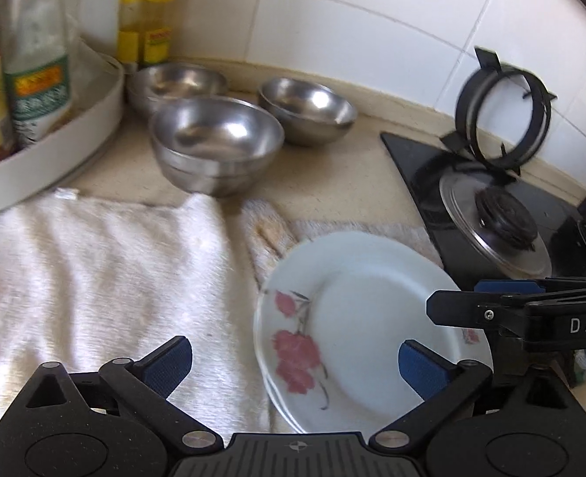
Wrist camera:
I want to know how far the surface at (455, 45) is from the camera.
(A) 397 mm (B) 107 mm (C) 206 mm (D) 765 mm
(A)
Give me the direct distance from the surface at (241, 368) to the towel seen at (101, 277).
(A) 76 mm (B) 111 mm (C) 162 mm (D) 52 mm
(B)
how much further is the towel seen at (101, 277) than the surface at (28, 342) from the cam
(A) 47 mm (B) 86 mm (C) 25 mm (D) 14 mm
(A)
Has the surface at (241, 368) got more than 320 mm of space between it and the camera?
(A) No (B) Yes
(A)
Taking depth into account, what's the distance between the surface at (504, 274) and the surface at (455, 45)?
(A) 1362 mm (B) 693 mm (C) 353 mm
(C)
